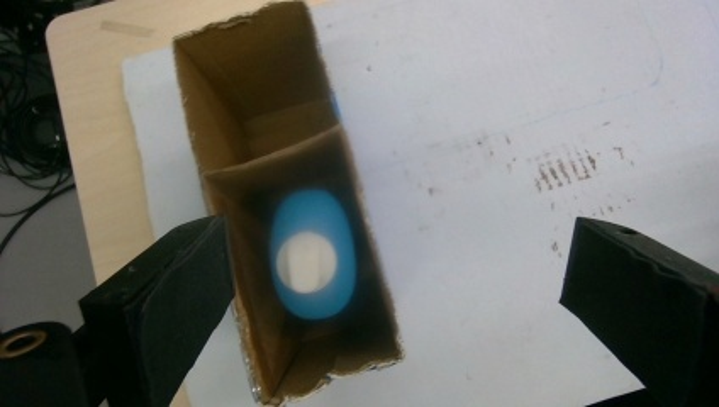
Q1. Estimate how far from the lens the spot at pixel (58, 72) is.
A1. Approximately 433 millimeters

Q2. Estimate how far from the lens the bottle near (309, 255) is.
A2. Approximately 203 millimeters

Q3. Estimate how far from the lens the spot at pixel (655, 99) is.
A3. Approximately 408 millimeters

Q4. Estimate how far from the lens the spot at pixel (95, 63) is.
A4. Approximately 432 millimeters

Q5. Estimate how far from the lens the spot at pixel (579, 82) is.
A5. Approximately 410 millimeters

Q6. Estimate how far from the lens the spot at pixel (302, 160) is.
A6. Approximately 264 millimeters

